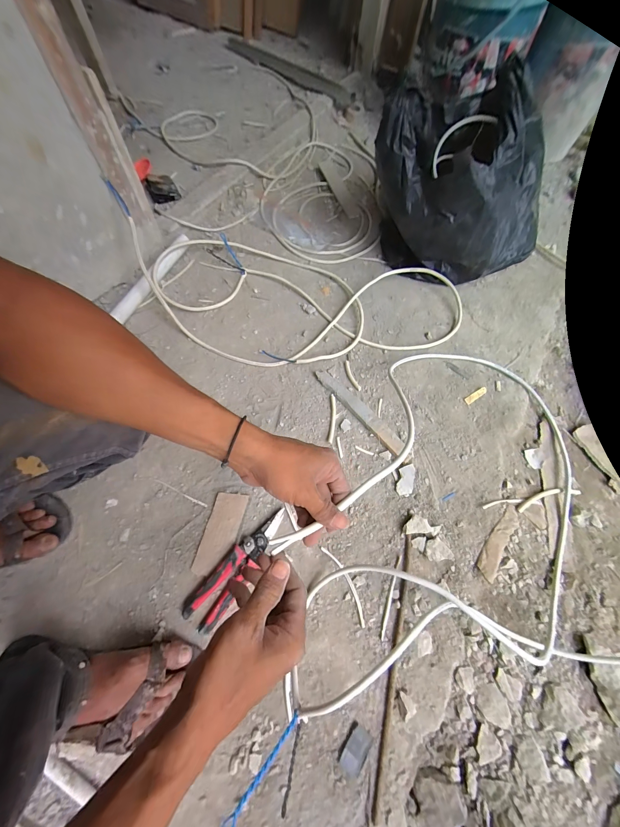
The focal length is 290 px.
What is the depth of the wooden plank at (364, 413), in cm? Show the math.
Endpoints: (319, 371), (400, 451)
True span ≈ 24.1 cm
Span in the image = √((400 - 319)² + (451 - 371)²) = 114 px
Distance = focal length · true span / span in the image = 290 · 24.1 / 114 = 61.3 cm
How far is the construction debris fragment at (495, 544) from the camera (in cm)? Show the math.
Endpoints: (514, 506), (483, 577)
True span ≈ 13.8 cm
Span in the image = √((514 - 483)² + (577 - 506)²) = 77 px
Distance = focal length · true span / span in the image = 290 · 13.8 / 77 = 52.0 cm
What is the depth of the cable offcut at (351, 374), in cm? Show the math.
Endpoints: (345, 360), (359, 392)
True span ≈ 7.9 cm
Span in the image = √((359 - 345)² + (392 - 360)²) = 35 px
Distance = focal length · true span / span in the image = 290 · 7.9 / 35 = 65.5 cm
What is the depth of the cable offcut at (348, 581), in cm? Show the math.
Endpoints: (323, 546), (365, 628)
True span ≈ 15.4 cm
Span in the image = √((365 - 323)² + (628 - 546)²) = 92 px
Distance = focal length · true span / span in the image = 290 · 15.4 / 92 = 48.5 cm
